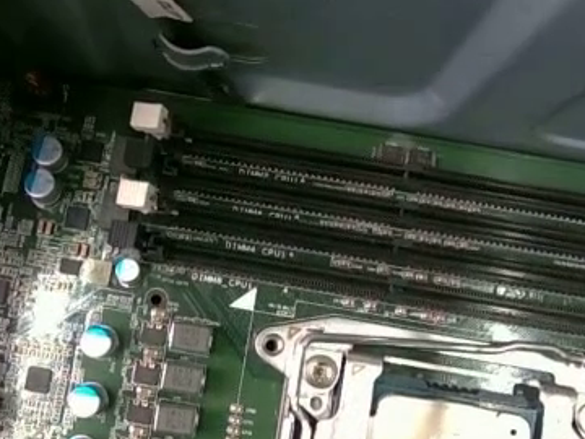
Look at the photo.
Prompt: How far off is the spot at pixel x=467, y=230 from whoever took this picture? (in cm) Digits only.
Response: 17.9

Prompt: i need the depth for the spot at pixel x=528, y=54
(in cm) Digits only.
Response: 14.2

Prompt: Depth of the spot at pixel x=517, y=192 from the viewer? (in cm) Digits only.
Response: 18.2

Prompt: What distance separates the spot at pixel x=57, y=234 from the camera? (in cm) Digits only.
Response: 16.7

